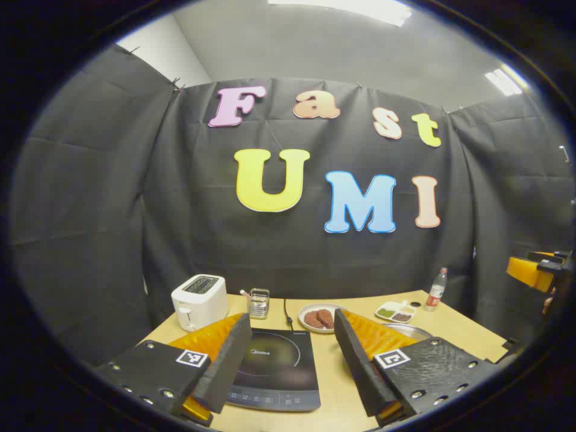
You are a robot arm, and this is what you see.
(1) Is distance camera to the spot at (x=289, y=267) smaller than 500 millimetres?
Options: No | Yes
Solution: No
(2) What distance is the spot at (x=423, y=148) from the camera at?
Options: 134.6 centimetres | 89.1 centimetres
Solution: 89.1 centimetres
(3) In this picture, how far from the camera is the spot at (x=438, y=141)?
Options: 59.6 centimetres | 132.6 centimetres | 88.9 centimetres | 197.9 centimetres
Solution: 88.9 centimetres
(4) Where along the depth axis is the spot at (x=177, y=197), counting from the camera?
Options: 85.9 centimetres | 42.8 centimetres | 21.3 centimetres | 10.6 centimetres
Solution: 85.9 centimetres
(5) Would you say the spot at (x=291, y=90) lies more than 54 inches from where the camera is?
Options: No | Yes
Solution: No
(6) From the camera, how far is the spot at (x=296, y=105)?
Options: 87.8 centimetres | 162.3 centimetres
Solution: 87.8 centimetres
